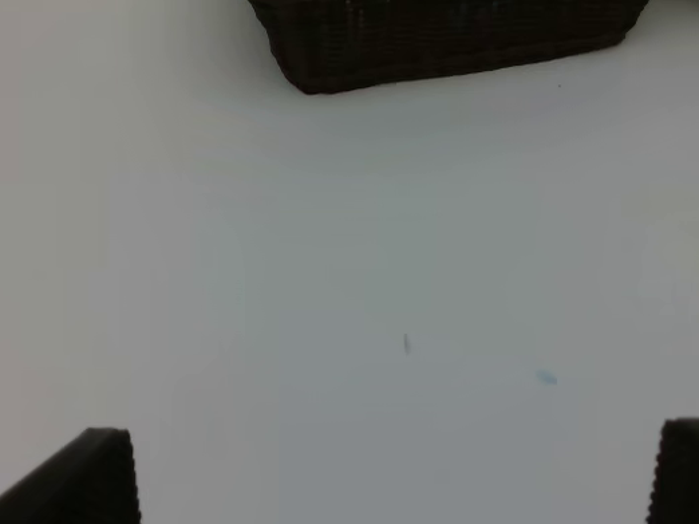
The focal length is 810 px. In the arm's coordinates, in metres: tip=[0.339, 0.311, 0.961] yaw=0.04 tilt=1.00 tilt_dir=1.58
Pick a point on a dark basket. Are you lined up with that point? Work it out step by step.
Dark basket: at (472, 20)
Spot straight below the gripper: below the picture
Offset right in the picture: about 0.066 m
Offset up in the picture: about 0.328 m
Picture right, in the arm's axes = (cos(yaw), sin(yaw)) = (cos(0.04), sin(0.04)) = (0.999, 0.040)
Picture up, in the arm's axes = (-sin(yaw), cos(yaw)) = (-0.040, 0.999)
Move = offset right * picture right + offset up * picture up = 0.066 * (0.999, 0.040) + 0.328 * (-0.040, 0.999) = (0.053, 0.330) m
New position = tip + move = (0.339, 0.311) + (0.053, 0.330) = (0.392, 0.641) m
Distance to move = sqrt(0.053^2 + 0.330^2) = 0.334 m
Lined up (within 0.02 m)? 0.334 >= 0.02, so no
